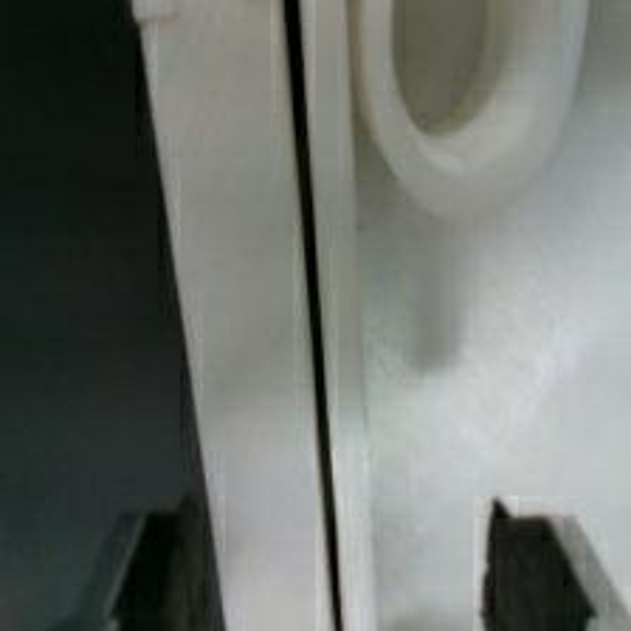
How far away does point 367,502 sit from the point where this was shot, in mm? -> 84 mm
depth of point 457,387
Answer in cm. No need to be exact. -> 11 cm
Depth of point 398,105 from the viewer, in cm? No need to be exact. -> 7 cm
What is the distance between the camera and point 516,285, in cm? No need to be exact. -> 10 cm
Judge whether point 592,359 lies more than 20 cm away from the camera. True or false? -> false
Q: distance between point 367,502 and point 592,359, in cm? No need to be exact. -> 6 cm
